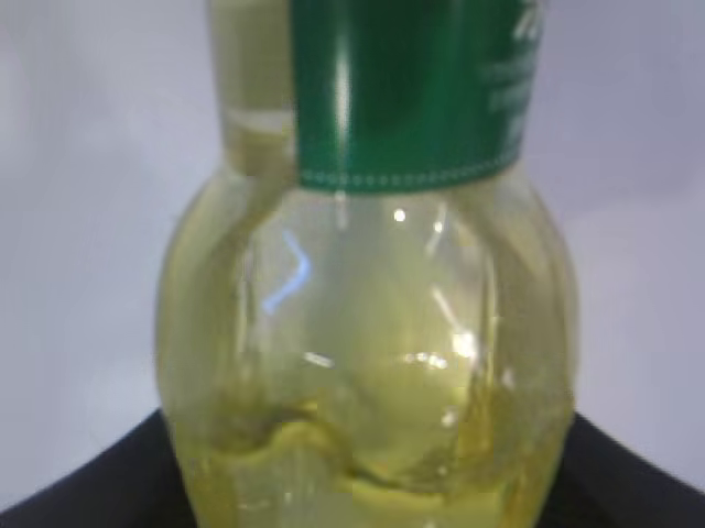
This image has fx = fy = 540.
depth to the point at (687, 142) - 0.179 m
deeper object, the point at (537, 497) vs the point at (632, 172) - The point at (632, 172)
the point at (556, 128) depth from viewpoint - 0.180 m
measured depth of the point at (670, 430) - 0.195 m
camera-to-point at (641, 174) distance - 0.181 m
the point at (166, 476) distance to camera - 0.072 m
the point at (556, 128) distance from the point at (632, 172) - 0.029 m
